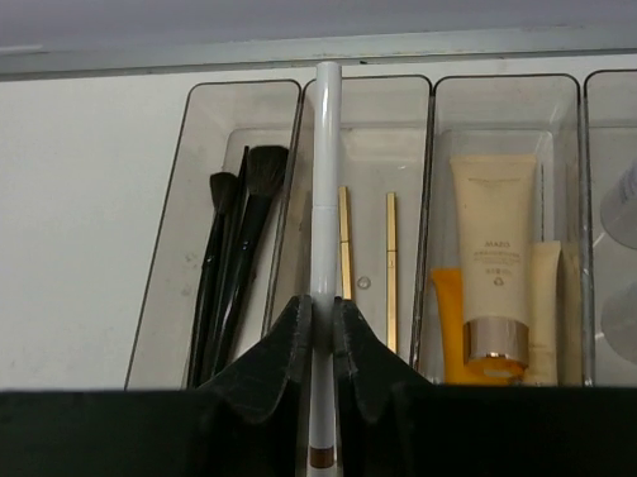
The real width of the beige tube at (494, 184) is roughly 35 millimetres.
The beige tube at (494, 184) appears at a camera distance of 309 millimetres.
